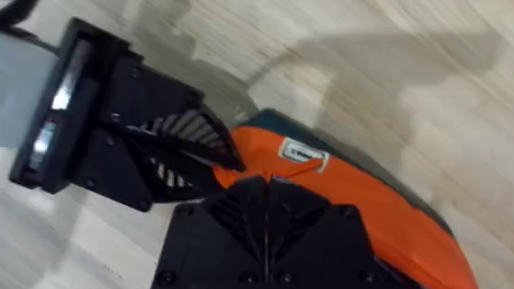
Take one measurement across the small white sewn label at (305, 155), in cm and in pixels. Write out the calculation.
Real size ≈ 3.8 cm
Edges: (280, 145), (326, 163)
Size in pixels = √((326 − 280)² + (163 − 145)²) = 49 px
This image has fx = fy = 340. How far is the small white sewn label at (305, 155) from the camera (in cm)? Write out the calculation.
Distance from the camera = focal length × real size / size in pixels = 340 × 3.8 / 49 = 26.4 cm
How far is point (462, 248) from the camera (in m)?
0.30
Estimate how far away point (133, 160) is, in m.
0.21
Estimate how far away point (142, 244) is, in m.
0.36
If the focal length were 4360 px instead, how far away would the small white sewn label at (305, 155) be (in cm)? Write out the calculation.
Distance from the camera = focal length × real size / size in pixels = 4360 × 3.8 / 49 = 338.1 cm
